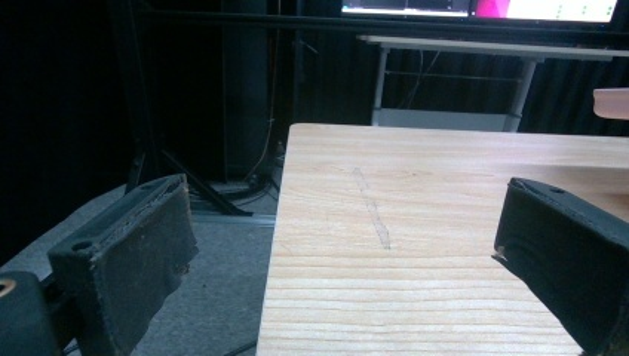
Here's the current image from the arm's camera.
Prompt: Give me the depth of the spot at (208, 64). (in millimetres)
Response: Roughly 1152 millimetres from the viewpoint.

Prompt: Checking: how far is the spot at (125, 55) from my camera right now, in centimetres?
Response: 79 centimetres from the camera.

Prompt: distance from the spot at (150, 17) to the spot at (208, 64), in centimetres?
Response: Just about 37 centimetres.

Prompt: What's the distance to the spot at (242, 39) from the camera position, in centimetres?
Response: Depth: 114 centimetres.

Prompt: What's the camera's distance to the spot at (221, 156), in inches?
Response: The depth is 52 inches.

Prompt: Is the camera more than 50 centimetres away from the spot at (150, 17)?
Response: yes

